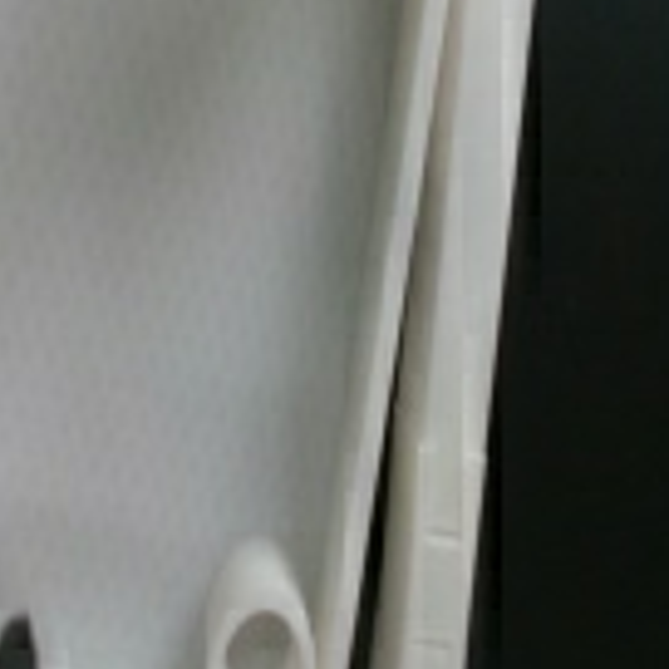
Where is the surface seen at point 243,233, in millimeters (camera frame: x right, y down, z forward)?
(-29, -18, 246)

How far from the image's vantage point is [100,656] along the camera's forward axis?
253mm

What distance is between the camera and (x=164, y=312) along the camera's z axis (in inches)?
9.63

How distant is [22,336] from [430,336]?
4.92 inches

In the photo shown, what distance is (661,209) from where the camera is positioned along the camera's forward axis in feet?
0.899

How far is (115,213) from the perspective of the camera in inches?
9.37

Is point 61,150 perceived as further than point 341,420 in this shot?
No

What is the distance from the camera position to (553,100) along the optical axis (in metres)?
0.261

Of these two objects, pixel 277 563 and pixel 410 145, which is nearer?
pixel 410 145

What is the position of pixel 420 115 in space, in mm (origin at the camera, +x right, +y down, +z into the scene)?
(25, -36, 225)

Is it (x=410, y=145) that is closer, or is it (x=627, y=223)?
(x=410, y=145)

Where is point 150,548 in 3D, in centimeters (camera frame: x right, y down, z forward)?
(-6.0, 3.9, 25.3)

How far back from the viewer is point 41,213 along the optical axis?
0.234m

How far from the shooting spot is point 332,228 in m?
0.251

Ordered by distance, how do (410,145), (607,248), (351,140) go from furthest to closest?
(607,248) > (351,140) > (410,145)

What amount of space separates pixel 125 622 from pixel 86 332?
0.182ft

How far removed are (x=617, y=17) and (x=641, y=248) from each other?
4.6 cm

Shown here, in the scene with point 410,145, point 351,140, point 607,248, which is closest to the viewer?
point 410,145

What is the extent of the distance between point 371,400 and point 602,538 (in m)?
0.104

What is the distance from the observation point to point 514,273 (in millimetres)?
267

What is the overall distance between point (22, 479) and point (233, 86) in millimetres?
96

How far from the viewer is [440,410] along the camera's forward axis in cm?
23.8

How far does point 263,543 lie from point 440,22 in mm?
110
